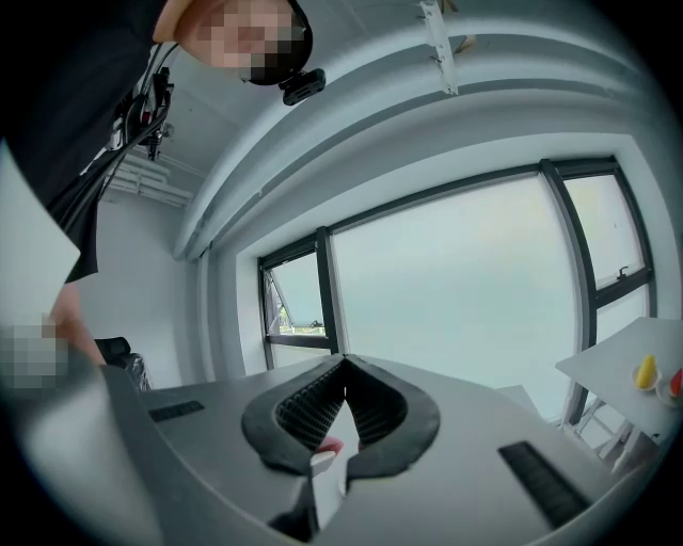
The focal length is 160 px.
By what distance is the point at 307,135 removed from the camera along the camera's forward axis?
2.032 feet

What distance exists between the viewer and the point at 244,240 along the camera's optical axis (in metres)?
1.325

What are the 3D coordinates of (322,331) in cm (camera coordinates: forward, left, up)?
(137.5, 19.0, -52.2)

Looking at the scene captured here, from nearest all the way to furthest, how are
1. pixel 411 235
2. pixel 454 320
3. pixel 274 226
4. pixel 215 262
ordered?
pixel 454 320
pixel 411 235
pixel 274 226
pixel 215 262

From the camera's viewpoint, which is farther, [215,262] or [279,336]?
[215,262]

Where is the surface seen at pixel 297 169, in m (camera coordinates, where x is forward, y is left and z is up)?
(0.866, 0.286, 0.630)

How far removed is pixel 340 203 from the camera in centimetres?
91.4

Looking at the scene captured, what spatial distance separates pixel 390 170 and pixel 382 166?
0.048m

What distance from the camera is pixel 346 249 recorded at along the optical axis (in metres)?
1.169

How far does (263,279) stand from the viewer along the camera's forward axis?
61.69 inches

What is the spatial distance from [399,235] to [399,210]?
166 millimetres

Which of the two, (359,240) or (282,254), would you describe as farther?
(282,254)

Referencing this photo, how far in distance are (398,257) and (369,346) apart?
0.611 metres

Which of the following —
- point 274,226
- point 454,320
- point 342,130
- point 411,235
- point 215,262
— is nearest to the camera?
point 342,130

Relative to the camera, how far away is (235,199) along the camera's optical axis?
36.34 inches

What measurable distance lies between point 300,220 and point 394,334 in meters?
0.955

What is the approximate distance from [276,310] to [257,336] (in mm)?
331

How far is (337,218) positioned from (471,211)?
33.43 inches

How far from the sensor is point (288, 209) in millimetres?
1034

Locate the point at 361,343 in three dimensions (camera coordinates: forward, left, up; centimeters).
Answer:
(105.1, -11.6, -49.3)

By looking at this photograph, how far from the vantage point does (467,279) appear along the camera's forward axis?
76.2 centimetres

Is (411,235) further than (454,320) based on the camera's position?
Yes

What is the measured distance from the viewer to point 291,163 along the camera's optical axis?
0.821 metres
